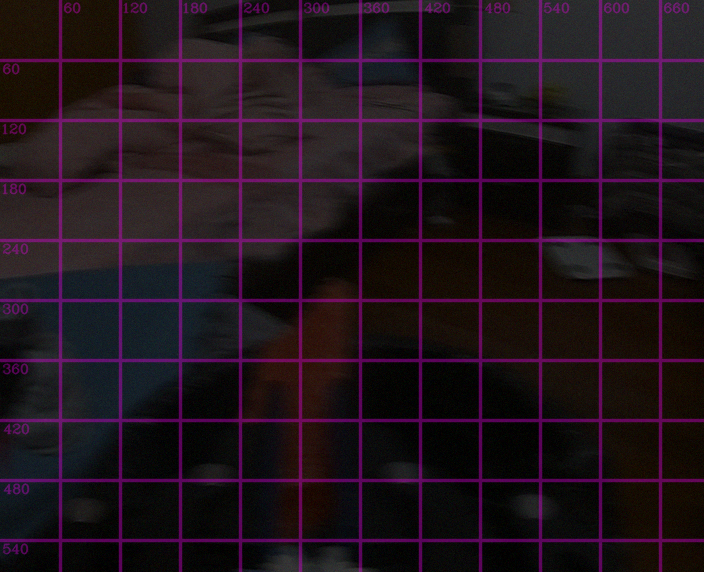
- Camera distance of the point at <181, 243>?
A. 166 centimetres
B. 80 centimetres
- B
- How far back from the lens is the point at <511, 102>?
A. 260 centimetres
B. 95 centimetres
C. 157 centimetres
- C
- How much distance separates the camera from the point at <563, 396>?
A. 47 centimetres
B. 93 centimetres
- B
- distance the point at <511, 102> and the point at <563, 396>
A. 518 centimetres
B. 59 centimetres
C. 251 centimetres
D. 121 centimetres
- D
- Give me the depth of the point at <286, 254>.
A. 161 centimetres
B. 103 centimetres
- B
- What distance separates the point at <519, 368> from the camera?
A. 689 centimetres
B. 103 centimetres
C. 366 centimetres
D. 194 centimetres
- B
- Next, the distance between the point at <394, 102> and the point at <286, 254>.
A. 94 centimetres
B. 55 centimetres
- A
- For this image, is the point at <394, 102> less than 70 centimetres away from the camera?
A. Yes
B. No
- B
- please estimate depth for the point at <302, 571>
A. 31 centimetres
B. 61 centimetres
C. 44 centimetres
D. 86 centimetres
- A
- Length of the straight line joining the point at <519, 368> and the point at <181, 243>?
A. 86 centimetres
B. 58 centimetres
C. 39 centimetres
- A
